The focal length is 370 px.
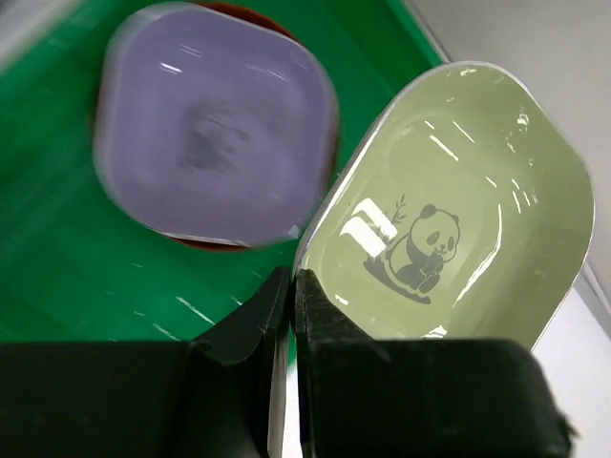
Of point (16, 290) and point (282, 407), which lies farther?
point (16, 290)

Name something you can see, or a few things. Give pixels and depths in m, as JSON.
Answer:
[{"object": "lavender plate", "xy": [215, 124], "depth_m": 0.244}]

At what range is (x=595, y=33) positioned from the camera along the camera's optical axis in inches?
10.25

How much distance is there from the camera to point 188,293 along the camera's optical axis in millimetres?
292

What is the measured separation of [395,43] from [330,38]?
0.178 ft

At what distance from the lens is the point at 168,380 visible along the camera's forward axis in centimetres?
3.2

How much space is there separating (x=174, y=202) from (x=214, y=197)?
2.5 cm

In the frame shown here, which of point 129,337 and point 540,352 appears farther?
point 540,352

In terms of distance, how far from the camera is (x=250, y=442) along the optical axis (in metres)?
0.067

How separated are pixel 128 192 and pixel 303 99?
128 mm

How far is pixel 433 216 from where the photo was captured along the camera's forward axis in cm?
18.4

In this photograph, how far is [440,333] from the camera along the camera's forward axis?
0.645 feet

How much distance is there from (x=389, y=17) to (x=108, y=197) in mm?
243

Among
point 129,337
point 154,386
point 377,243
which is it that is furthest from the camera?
point 129,337

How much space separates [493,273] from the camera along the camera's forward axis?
0.199 metres

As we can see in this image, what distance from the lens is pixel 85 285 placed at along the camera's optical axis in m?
0.266

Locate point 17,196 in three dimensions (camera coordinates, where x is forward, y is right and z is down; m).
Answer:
(0.245, -0.193, -0.025)

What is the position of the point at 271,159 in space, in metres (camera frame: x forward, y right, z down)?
(0.256, -0.025, -0.051)
